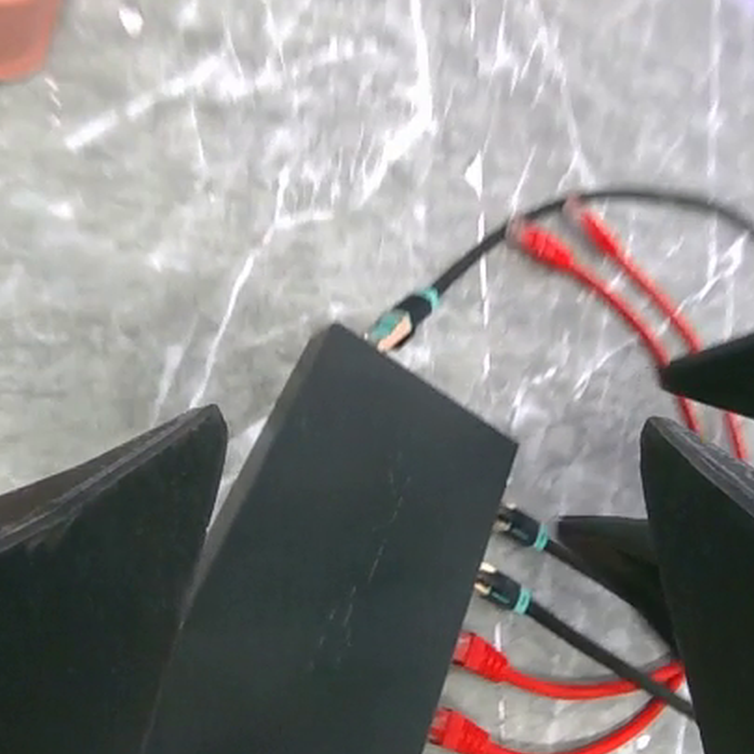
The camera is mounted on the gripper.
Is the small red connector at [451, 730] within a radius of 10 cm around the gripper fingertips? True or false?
false
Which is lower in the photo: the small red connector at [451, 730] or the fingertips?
the small red connector at [451, 730]
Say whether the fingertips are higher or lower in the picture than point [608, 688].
higher
